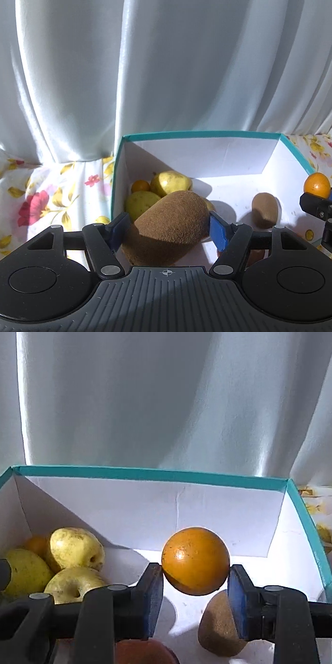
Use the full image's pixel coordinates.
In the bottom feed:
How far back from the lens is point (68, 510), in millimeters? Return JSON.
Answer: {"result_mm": 372}
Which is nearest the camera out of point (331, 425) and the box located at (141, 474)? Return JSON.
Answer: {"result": "box located at (141, 474)"}
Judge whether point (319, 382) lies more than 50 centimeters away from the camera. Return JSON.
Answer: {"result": false}
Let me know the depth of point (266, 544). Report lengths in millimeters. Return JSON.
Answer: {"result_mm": 373}
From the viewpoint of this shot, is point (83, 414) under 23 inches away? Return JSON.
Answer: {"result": true}
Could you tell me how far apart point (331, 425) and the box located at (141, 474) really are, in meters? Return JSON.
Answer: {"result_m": 0.250}
